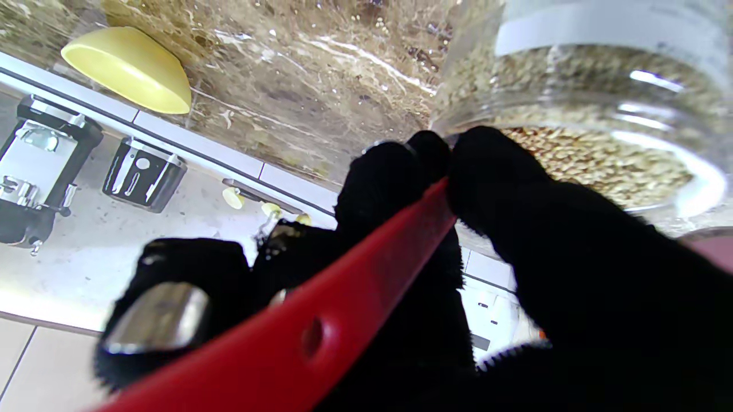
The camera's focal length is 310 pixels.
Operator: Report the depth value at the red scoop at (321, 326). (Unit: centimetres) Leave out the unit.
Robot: 5.7
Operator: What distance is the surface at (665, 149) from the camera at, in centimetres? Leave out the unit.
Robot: 7.3
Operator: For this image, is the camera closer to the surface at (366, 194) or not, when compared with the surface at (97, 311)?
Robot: yes
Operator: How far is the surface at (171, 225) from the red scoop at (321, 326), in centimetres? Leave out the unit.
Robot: 59.7
